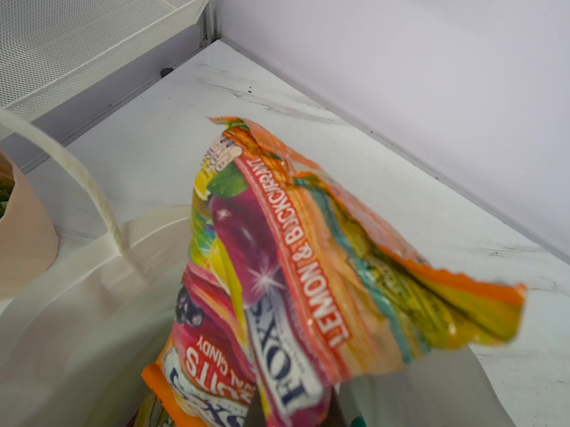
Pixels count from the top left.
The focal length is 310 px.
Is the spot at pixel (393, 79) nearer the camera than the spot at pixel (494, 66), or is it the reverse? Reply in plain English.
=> The nearer one is the spot at pixel (494, 66).
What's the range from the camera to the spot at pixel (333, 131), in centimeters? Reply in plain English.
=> Maybe 55.1 cm.
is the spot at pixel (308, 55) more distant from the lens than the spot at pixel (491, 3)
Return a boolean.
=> True
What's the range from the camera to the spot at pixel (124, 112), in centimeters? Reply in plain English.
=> Looks like 50.1 cm.
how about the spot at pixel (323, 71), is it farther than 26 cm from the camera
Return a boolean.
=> True
